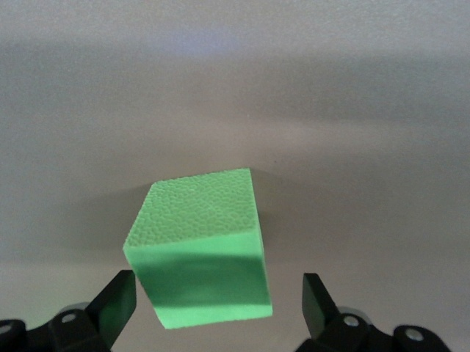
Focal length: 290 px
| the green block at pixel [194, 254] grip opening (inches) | 2 |
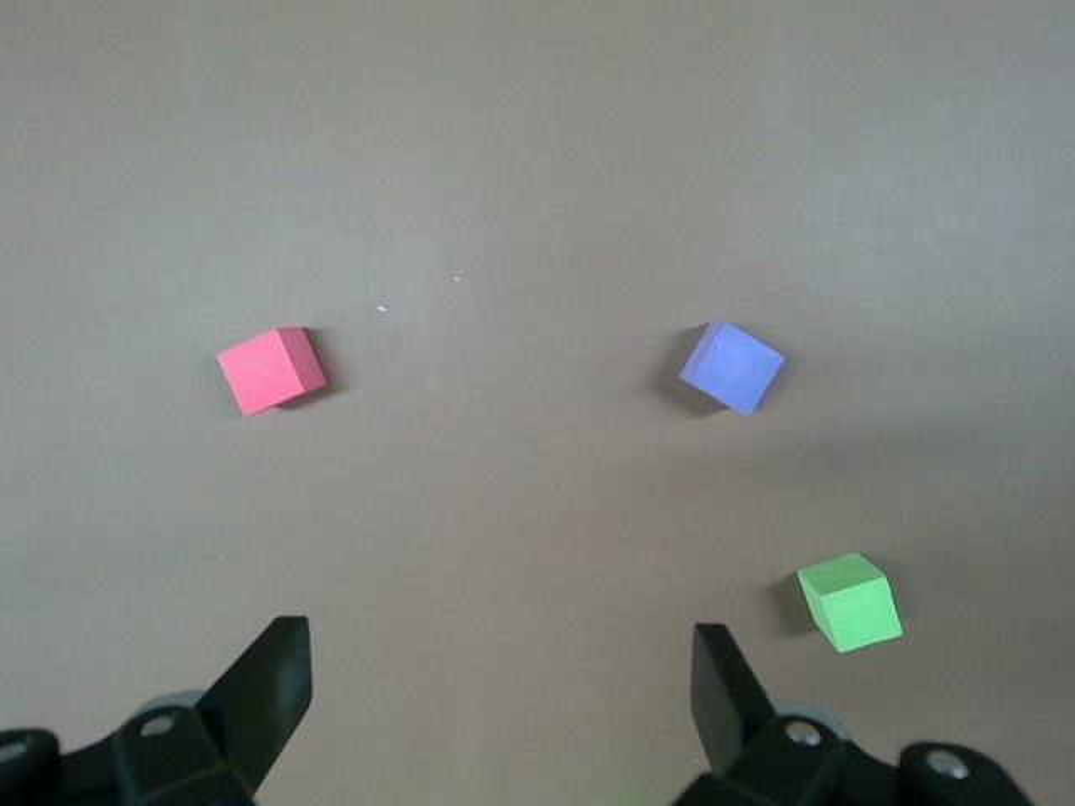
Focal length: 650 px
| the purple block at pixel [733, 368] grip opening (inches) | 3 |
